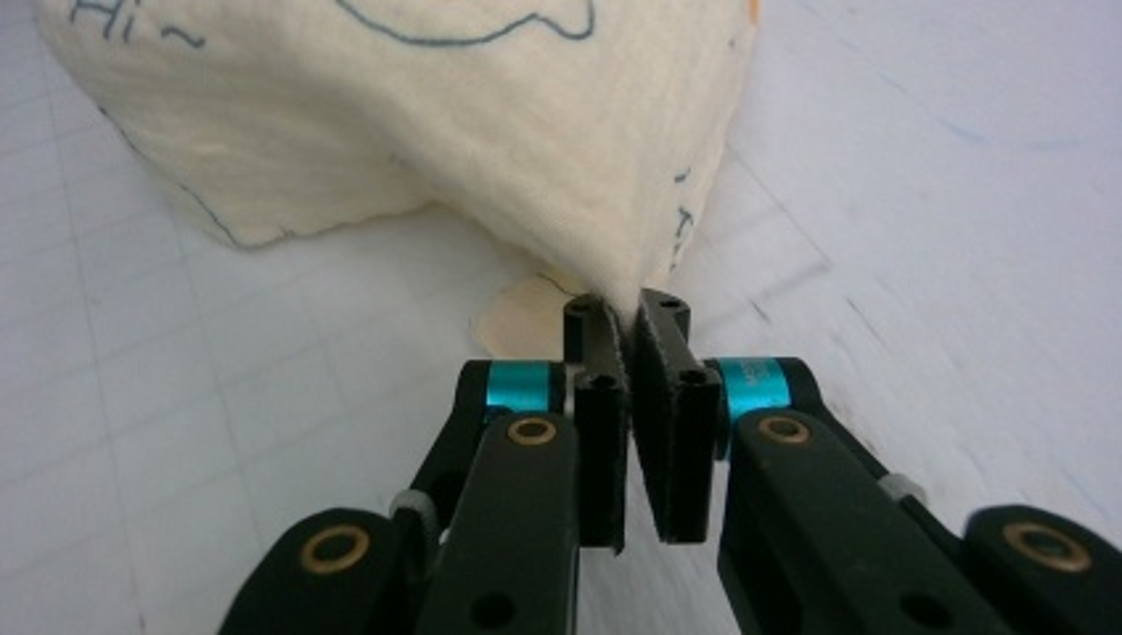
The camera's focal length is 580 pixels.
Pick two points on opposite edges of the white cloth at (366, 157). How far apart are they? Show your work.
Real size ≈ 13.0 cm
Edge pixels: (141, 157), (718, 157)
Apparent size = 718 - 141 = 577 px
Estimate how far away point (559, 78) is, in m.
0.094
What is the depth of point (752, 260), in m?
0.146
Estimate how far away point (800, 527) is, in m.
0.055
